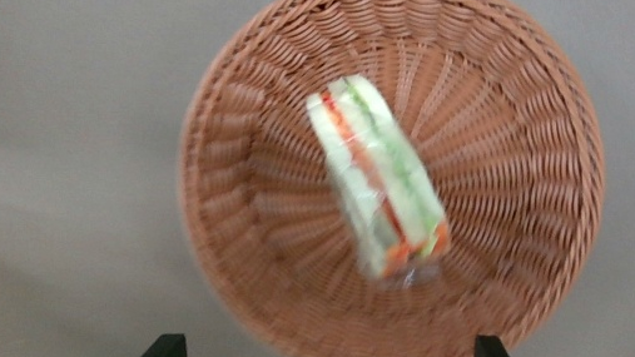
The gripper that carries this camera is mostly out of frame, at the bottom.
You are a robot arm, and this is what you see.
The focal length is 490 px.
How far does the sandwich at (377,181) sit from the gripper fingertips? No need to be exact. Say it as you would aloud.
Thirteen centimetres
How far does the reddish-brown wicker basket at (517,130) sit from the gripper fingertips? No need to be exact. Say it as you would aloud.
Twenty-five centimetres
